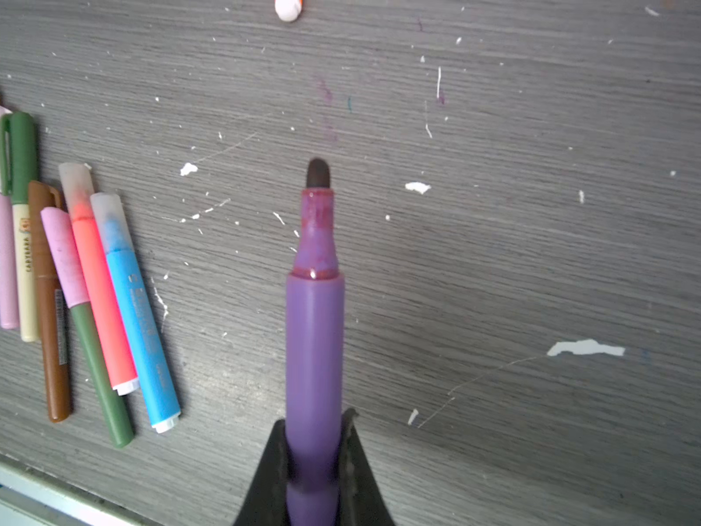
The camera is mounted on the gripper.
If you stretched a string from pixel <403, 280> straight to pixel <628, 304>, how long would it be?
4.3 inches
For this image, determine the depth of the grey counter located at <501, 273>.
6.5 inches
how far away is pixel <403, 280> from the camera in this shot
6.5 inches
Length of the straight line joining pixel <9, 36> and the grey counter located at <501, 273>?
13.9 inches
Report the point-to-point distance between pixel <495, 29> and pixel <289, 146>.
5.0 inches
